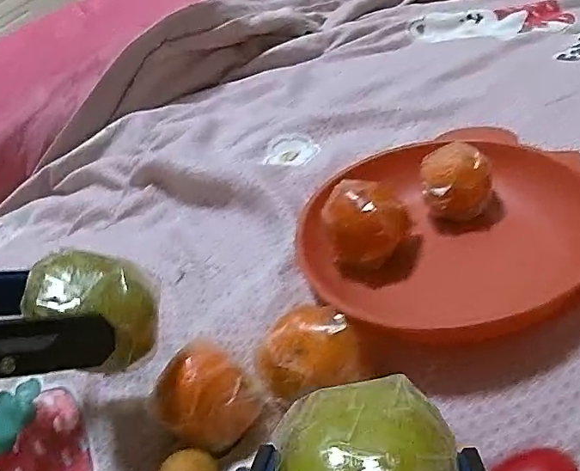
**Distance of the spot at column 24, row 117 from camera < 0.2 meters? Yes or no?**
no

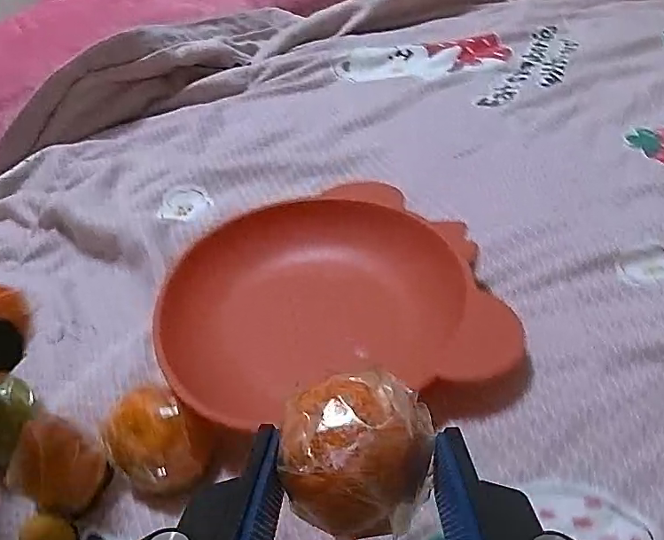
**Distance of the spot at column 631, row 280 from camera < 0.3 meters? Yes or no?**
yes

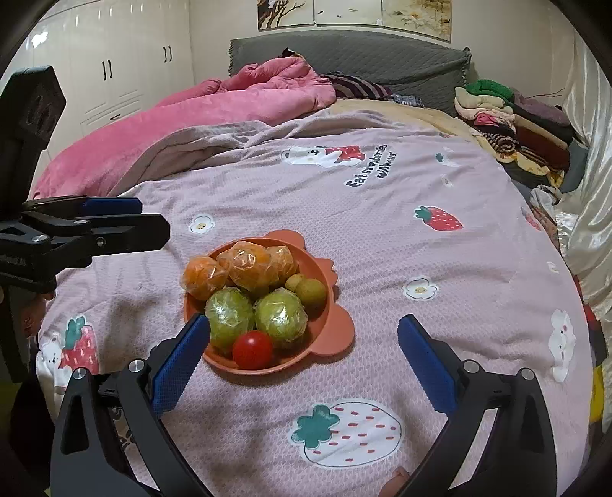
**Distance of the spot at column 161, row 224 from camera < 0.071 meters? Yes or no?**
no

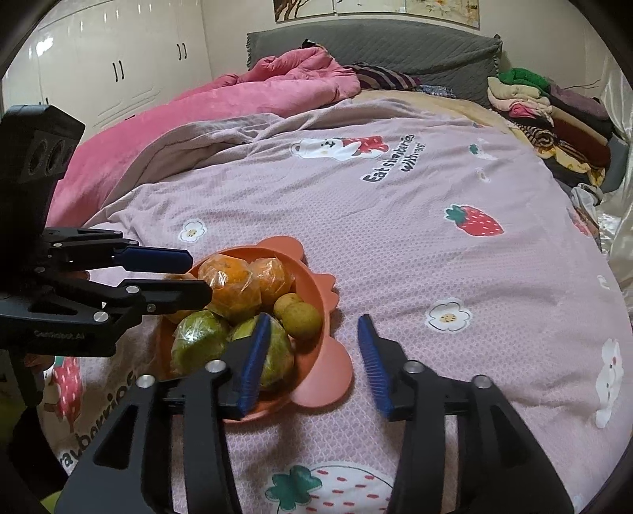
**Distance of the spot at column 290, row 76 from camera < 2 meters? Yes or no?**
yes

